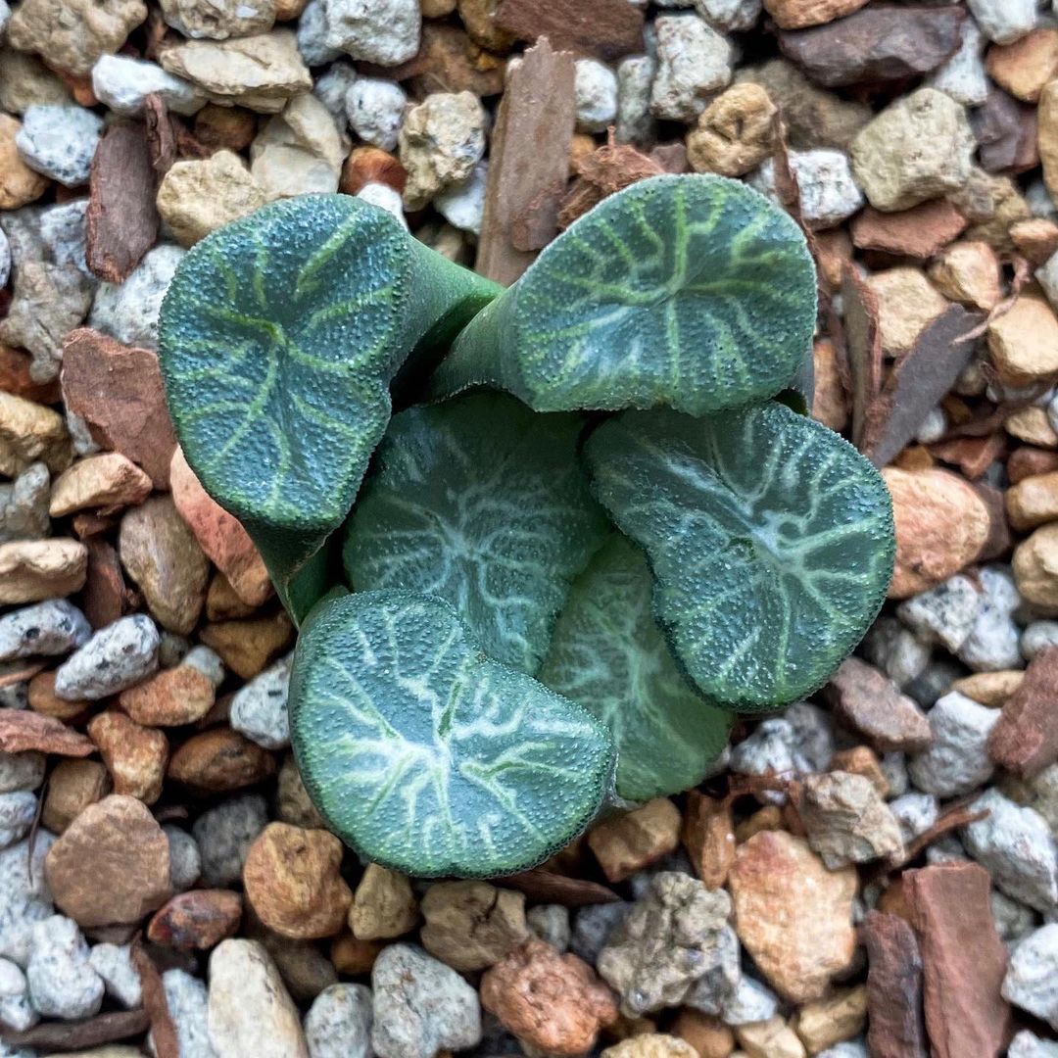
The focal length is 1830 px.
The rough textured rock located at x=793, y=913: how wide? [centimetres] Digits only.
0.8

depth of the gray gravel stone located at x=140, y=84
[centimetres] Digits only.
12.9

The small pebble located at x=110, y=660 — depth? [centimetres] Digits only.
12.5

